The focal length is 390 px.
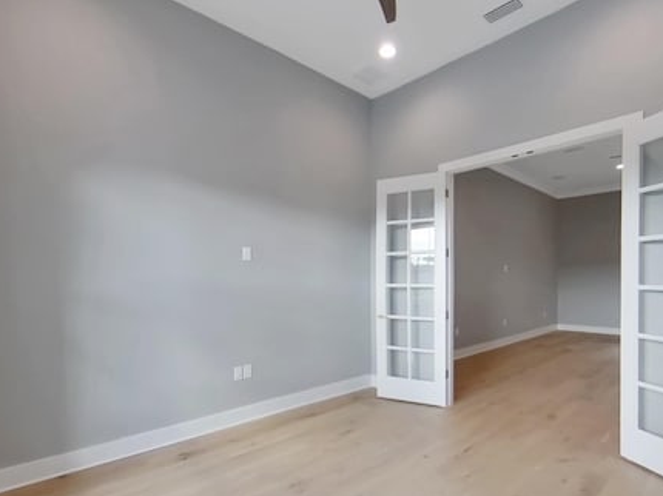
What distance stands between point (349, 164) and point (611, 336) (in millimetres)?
6797

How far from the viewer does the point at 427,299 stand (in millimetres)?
3775

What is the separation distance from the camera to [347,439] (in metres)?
2.82

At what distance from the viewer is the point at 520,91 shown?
3.22 meters

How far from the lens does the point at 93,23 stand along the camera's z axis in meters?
2.77

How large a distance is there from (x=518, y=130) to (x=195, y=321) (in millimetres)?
3018

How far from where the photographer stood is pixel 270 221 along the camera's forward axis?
3545 millimetres

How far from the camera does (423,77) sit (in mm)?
4005

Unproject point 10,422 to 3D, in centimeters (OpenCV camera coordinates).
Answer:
(-184, 102, 223)

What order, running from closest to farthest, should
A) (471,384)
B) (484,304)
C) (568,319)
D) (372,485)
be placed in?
(372,485) → (471,384) → (484,304) → (568,319)

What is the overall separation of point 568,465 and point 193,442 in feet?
8.60

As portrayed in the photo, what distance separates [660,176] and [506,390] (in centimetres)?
256

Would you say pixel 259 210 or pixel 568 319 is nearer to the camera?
pixel 259 210

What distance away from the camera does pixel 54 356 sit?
94.7 inches

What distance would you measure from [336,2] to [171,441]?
11.5 feet

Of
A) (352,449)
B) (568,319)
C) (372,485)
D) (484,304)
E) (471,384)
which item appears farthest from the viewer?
(568,319)

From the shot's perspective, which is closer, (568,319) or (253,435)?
(253,435)

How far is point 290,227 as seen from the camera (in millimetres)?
3691

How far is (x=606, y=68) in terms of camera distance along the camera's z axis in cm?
272

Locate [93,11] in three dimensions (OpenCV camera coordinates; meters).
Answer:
(-1.55, -1.53, 2.77)

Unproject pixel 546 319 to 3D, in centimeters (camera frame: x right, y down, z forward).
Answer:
(465, 158, 796)

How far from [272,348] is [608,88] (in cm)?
327

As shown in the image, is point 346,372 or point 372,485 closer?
point 372,485
